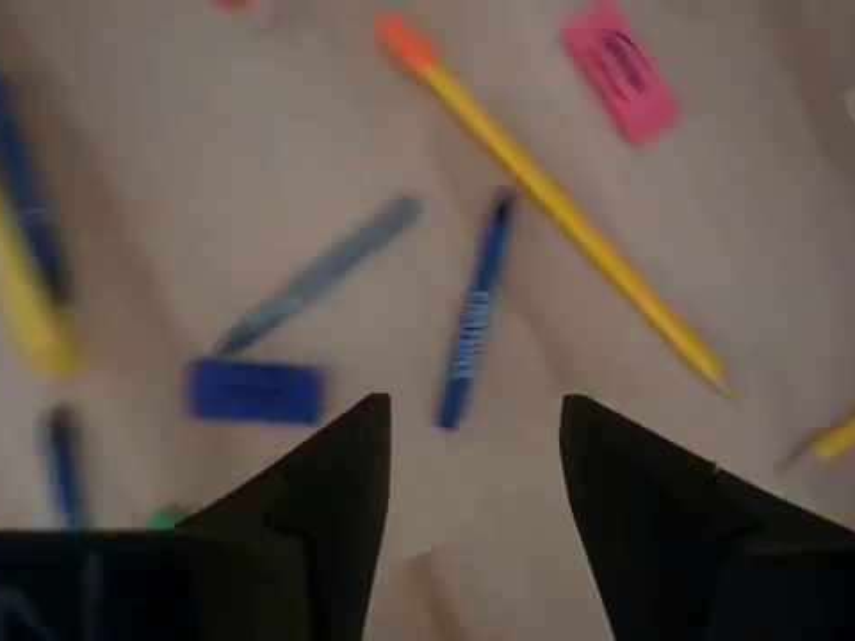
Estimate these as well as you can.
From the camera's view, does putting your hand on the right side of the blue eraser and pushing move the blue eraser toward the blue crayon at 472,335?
no
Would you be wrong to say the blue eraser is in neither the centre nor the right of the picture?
no
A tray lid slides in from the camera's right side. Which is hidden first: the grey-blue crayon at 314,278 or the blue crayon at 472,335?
the blue crayon
